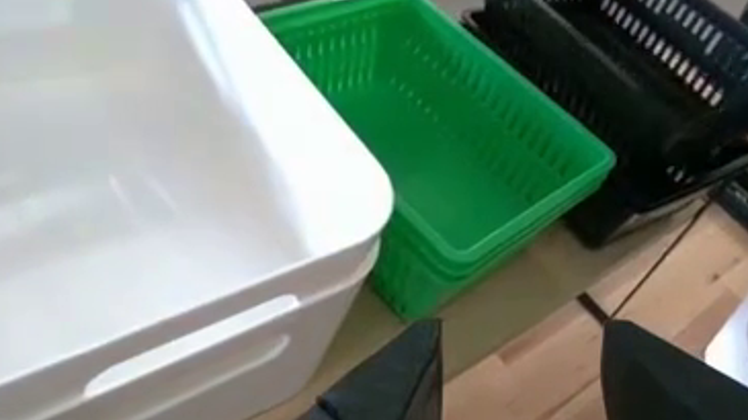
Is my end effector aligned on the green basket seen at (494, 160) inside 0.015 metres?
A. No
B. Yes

A.

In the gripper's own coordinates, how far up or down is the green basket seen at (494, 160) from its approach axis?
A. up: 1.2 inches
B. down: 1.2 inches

B.

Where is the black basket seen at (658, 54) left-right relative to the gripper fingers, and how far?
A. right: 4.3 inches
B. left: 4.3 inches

A.

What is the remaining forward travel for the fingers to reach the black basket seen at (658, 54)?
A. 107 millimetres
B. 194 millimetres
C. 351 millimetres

C.

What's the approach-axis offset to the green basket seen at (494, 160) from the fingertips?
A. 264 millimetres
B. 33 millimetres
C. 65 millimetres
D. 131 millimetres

A.

